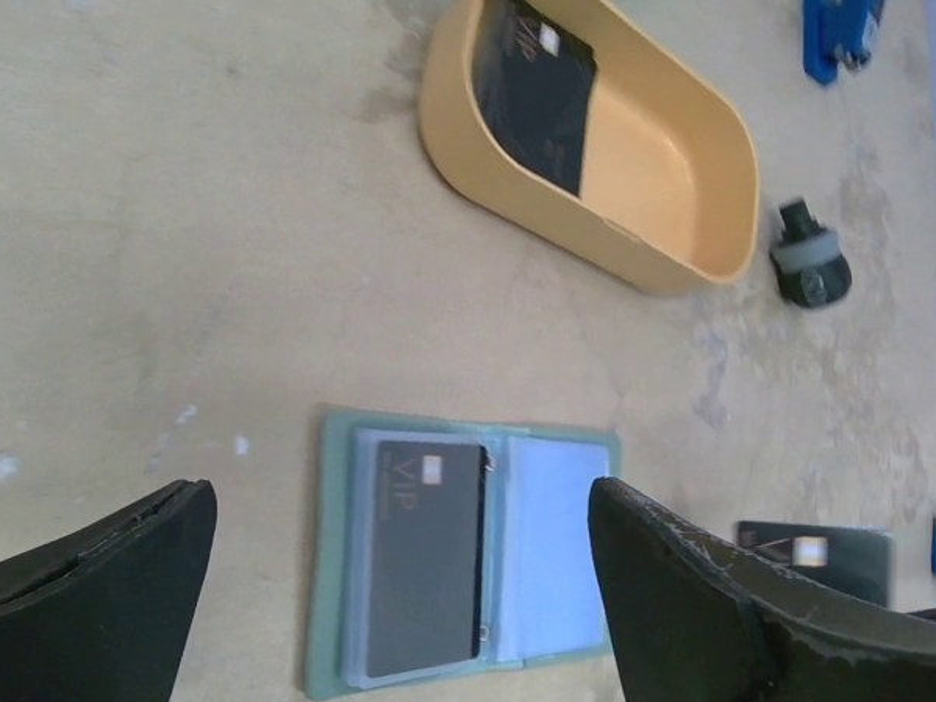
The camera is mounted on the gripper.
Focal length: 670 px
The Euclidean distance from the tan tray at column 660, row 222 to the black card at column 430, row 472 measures 203 mm.
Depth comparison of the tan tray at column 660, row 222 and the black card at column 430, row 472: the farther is the tan tray.
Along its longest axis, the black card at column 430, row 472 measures 85 mm.
